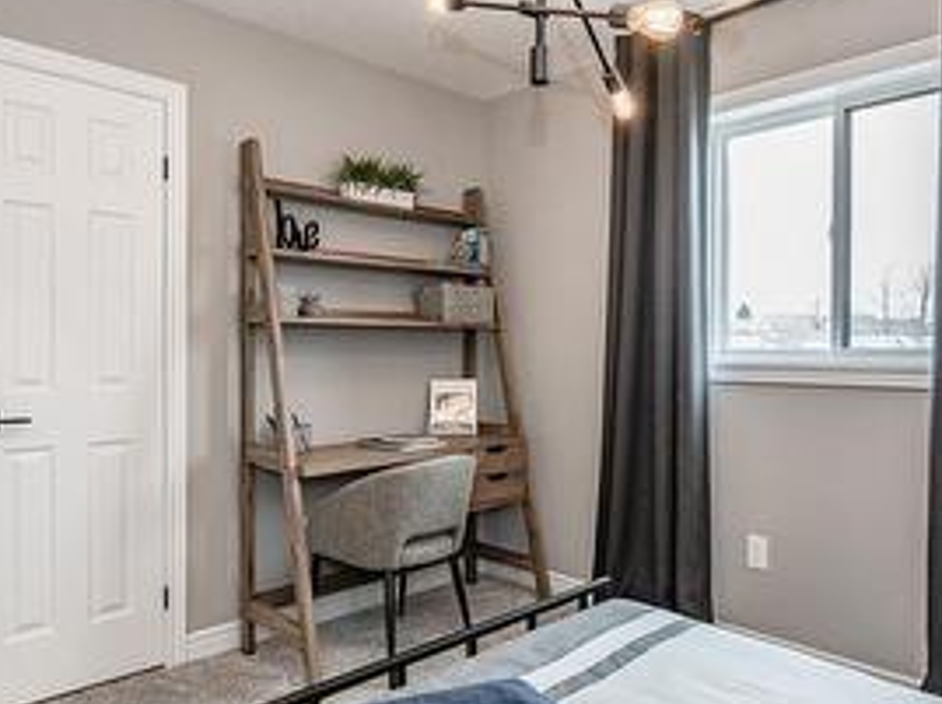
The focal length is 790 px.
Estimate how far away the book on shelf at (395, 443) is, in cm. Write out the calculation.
Endpoints: (357, 441), (444, 445)
Real size: about 38.2 cm
Apparent size = sqrt((444 - 357)^2 + (445 - 441)^2) = 87 px
Distance = focal length * real size / apparent size = 790 * 38.2 / 87 = 346.9 cm
